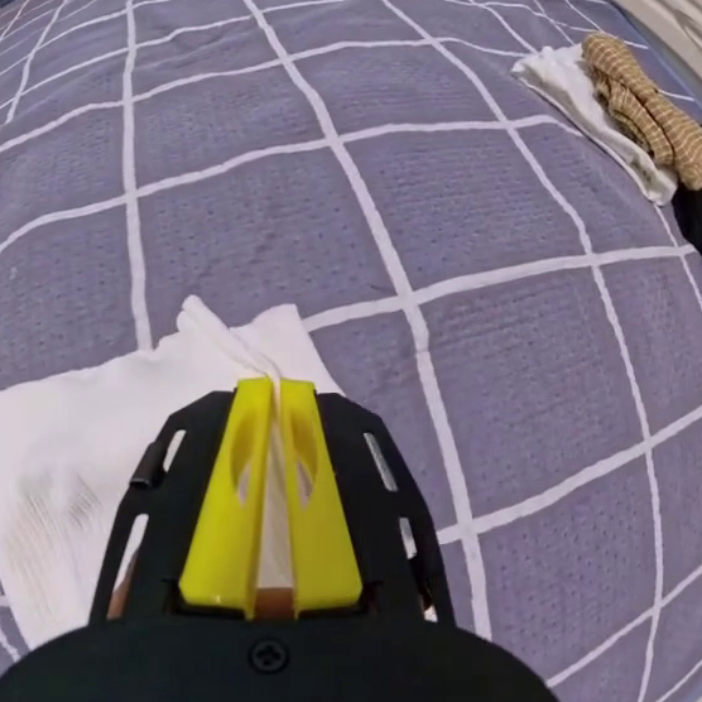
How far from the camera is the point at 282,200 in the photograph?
25.3 centimetres

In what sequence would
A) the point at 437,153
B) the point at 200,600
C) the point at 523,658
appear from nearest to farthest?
the point at 200,600
the point at 523,658
the point at 437,153

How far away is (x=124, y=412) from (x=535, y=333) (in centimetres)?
29.2

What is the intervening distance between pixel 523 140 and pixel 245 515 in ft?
1.276

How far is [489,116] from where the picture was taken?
0.305m

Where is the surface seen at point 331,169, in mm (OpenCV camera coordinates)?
(-11, -145, 266)

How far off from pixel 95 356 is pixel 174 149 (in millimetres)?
197

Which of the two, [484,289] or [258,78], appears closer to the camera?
[484,289]

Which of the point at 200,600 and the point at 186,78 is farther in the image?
the point at 186,78

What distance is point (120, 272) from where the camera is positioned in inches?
8.77

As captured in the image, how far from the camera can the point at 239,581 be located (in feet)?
0.185

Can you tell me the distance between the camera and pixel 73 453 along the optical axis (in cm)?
18.0

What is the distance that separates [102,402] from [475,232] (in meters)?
0.296

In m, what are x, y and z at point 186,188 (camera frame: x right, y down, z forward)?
(-0.127, -0.135, 0.250)

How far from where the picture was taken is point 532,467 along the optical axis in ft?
0.727

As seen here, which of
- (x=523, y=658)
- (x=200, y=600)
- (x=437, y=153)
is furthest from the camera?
(x=437, y=153)

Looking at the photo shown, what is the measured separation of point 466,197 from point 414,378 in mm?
157

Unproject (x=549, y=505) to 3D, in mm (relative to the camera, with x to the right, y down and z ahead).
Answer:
(143, 102, 216)

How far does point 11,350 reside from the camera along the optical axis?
19.0 centimetres

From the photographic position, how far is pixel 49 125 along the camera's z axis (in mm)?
255

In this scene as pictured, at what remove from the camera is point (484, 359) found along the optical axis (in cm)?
23.6

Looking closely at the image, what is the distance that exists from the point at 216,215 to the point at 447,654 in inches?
10.94

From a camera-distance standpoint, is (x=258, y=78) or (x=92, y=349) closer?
(x=92, y=349)
